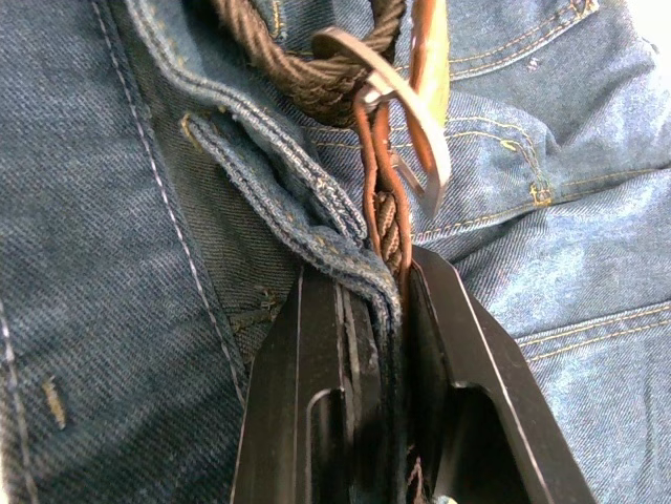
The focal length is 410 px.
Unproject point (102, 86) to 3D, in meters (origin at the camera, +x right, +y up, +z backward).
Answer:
(-0.053, 0.037, -0.093)

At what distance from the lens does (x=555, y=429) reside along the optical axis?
2.17 inches

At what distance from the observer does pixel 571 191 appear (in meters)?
0.18

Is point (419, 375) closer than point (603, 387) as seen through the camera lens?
Yes

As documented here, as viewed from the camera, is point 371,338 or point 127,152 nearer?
point 371,338

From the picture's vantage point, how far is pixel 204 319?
0.287ft

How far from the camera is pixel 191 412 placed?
0.259ft

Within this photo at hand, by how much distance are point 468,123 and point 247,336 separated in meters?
0.11

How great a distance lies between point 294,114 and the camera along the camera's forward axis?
0.307 feet

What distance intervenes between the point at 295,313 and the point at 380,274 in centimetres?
1.6

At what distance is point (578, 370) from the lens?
0.16m

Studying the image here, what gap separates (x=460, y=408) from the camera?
0.06 meters

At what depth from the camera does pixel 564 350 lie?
0.508 feet

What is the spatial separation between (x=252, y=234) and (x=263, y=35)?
4.2 cm

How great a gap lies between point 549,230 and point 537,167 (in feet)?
0.11

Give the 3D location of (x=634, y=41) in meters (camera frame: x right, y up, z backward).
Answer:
(0.152, 0.105, -0.207)

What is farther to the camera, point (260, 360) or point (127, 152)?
point (127, 152)
